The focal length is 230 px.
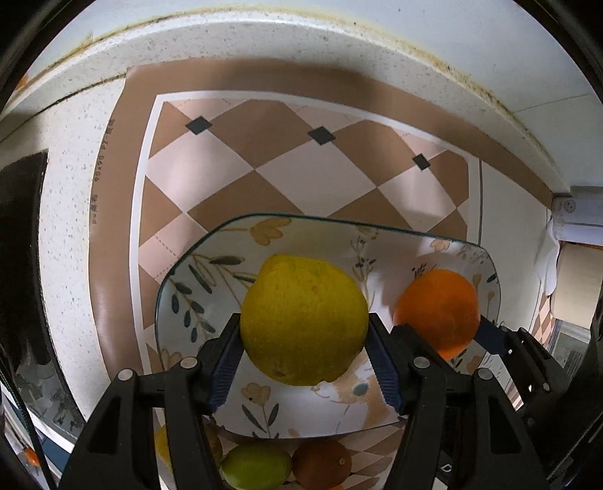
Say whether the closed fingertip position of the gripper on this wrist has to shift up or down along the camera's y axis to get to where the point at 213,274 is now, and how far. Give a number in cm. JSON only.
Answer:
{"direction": "up", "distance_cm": 2.4}

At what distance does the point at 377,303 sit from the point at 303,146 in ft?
0.391

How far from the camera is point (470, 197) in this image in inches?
6.75

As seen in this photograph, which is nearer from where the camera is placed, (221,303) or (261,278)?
(261,278)

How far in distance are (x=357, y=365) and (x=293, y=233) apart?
0.112 metres

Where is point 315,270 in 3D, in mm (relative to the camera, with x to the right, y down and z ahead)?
(5, 6, 97)

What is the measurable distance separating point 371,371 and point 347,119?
0.632 feet

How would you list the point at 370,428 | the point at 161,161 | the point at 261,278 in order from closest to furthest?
the point at 261,278
the point at 161,161
the point at 370,428

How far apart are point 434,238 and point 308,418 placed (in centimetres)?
16.1

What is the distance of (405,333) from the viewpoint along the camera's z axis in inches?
4.66

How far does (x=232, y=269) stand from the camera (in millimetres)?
130

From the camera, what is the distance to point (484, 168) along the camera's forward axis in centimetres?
17.3

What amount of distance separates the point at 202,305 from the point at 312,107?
151mm

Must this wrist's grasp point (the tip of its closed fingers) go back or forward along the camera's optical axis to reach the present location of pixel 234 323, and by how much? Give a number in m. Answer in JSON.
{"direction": "back", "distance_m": 0.032}

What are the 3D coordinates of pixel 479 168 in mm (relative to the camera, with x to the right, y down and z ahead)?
(178, -88, 171)

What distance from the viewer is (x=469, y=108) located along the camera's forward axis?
0.137 meters

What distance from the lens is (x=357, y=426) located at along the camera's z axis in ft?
0.482

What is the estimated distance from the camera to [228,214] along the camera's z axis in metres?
0.138

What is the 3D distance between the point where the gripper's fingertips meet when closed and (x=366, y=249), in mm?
56

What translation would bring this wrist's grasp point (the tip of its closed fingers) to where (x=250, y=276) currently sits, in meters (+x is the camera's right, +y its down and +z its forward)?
(-0.032, -0.022, 0.005)

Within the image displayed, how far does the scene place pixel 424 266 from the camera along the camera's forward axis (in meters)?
0.154

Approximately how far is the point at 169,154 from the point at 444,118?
0.230 m

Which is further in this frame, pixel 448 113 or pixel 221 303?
pixel 448 113

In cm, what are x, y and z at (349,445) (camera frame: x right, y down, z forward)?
(5.0, 20.4, 18.3)

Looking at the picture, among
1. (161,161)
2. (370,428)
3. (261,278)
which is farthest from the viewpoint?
(370,428)

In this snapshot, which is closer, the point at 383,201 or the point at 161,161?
the point at 161,161

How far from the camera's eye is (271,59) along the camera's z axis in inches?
4.91
